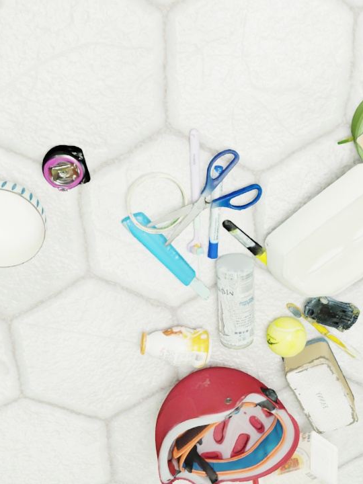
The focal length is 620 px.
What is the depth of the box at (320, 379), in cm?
106.0
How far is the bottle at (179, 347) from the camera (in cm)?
97.0
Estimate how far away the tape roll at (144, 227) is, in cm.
86.5
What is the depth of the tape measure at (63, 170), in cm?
81.4
